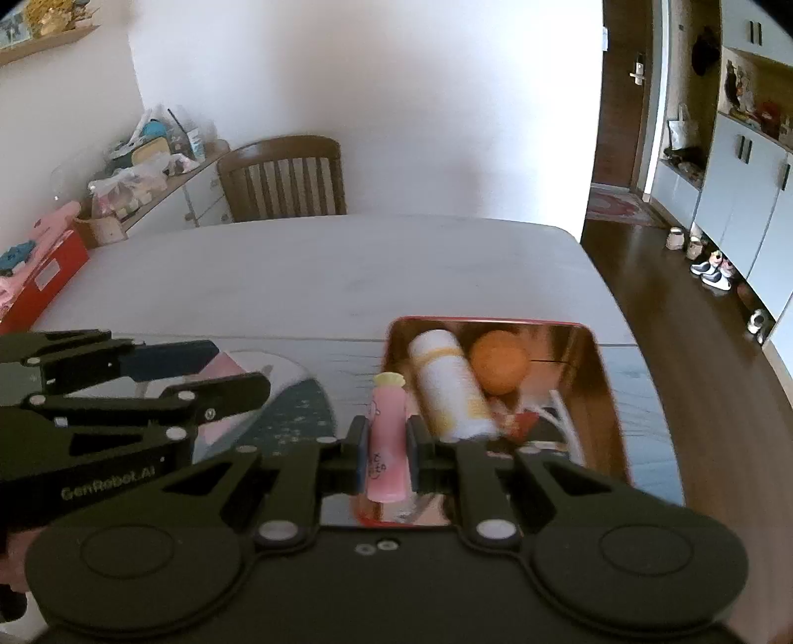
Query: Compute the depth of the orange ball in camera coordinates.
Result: 0.289 m
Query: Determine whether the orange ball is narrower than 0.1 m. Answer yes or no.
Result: yes
